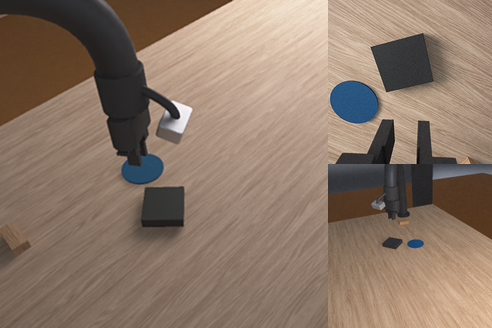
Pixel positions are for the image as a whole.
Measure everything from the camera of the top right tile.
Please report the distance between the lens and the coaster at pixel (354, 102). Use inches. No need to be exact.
10 inches
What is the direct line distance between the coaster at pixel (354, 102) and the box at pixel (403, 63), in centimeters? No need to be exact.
13 centimeters
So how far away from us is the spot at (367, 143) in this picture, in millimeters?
285 millimeters
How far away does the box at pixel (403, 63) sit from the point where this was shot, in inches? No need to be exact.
8 inches
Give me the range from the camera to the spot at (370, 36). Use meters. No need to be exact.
0.21 meters
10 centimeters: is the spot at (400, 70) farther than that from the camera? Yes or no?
yes
